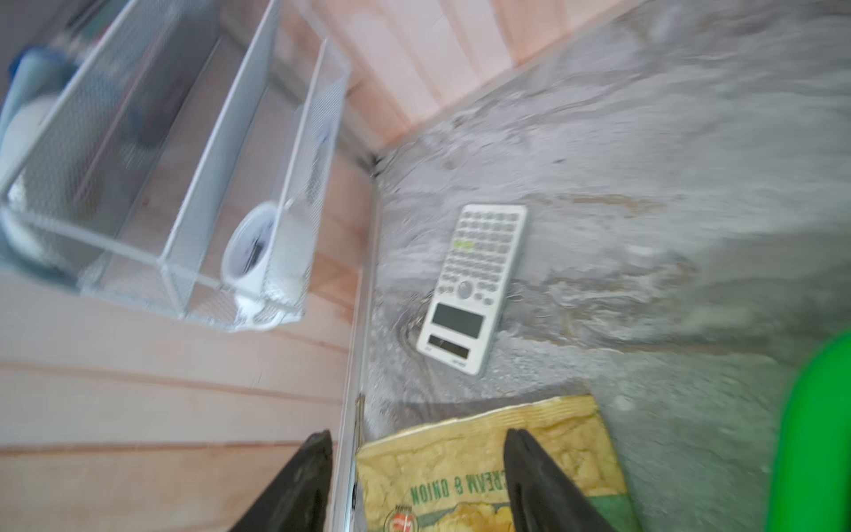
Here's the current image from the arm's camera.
<question>Determine if the end effector, advanced 10 inches along its pointing direction, would still be short of the calculator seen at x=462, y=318.</question>
<answer>no</answer>
<question>left/right distance from the fingertips to the calculator
Report lengths in inches.</question>
<answer>About 1.7 inches to the right, I think.</answer>
